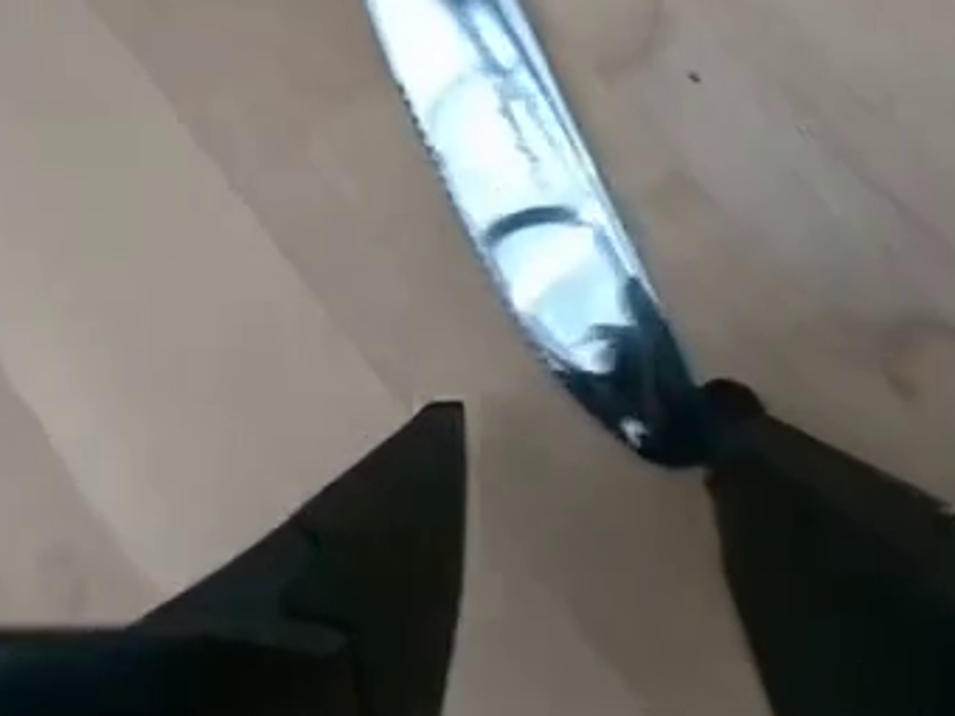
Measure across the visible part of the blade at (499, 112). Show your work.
Real size ≈ 1.5 cm
Endpoints: (426, 147), (556, 86)
Apparent size = √((556 - 426)² + (147 - 86)²) = 144 px
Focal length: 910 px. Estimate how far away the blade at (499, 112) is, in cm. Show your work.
Distance from the camera = focal length × real size / apparent size = 910 × 1.5 / 144 = 9.5 cm
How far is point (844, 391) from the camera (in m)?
0.09
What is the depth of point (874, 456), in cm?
8.4
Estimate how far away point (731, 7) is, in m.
0.09
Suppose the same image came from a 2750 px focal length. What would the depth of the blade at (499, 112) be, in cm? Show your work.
Distance from the camera = focal length × real size / apparent size = 2750 × 1.5 / 144 = 28.6 cm
